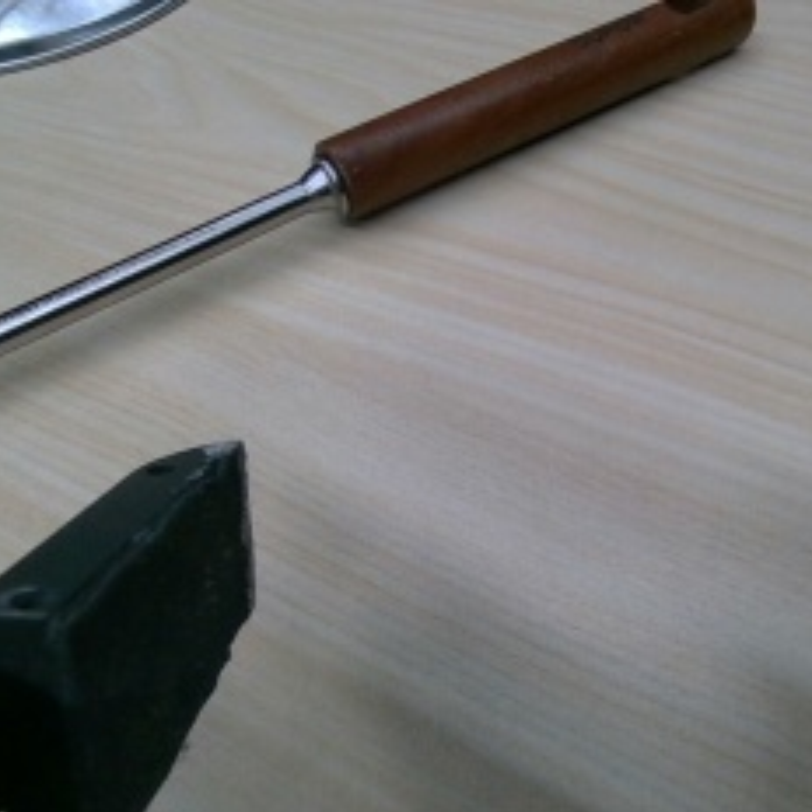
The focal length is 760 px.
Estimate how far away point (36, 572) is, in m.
0.061
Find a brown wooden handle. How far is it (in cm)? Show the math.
Position in the image: (474, 120)
Edges: (526, 58), (556, 129)
Size in pixels = sqrt((556 - 526)^2 + (129 - 58)^2) = 77 px
Real size: about 1.7 cm
Distance from the camera = focal length * real size / size in pixels = 760 * 1.7 / 77 = 16.8 cm
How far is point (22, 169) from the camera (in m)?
0.184
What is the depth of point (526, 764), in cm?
10.6
